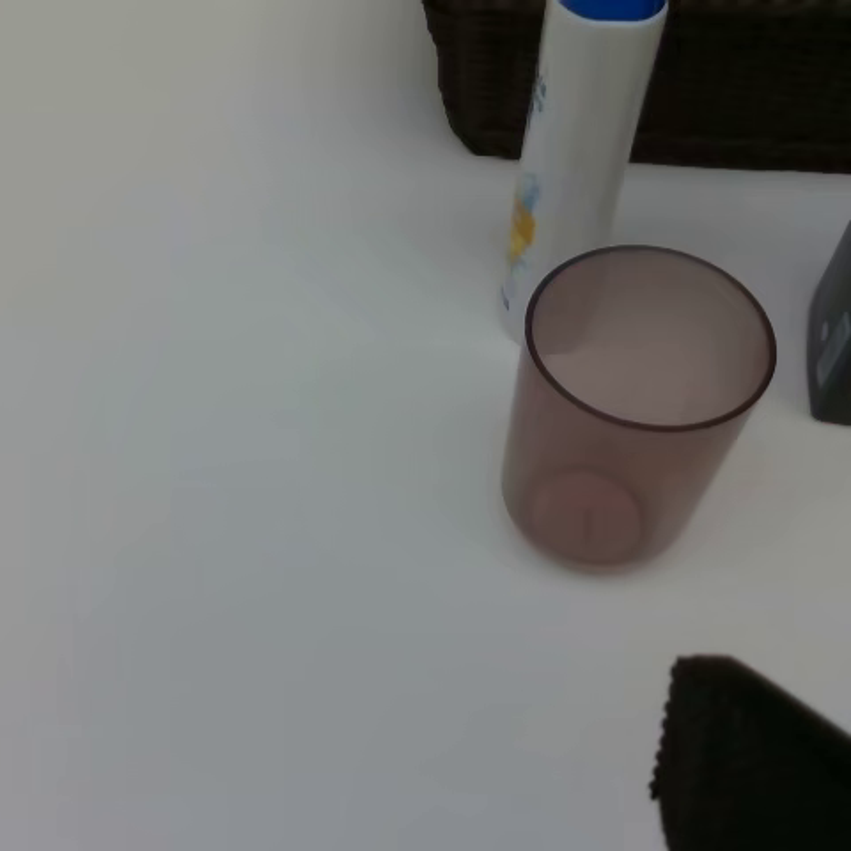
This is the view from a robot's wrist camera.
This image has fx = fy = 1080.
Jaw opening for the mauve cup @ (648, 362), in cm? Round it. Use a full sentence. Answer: The physical width of the mauve cup @ (648, 362) comes out to 7 cm.
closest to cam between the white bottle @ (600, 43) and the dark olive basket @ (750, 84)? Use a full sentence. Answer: In the depth comparison of the white bottle @ (600, 43) and the dark olive basket @ (750, 84), the closer one is the white bottle.
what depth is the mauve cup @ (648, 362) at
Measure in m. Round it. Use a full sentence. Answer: The distance from the camera to the mauve cup @ (648, 362) is 0.37 m.
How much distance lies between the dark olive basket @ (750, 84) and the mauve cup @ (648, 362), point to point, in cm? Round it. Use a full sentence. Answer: The distance of the dark olive basket @ (750, 84) from the mauve cup @ (648, 362) is about 17 cm.
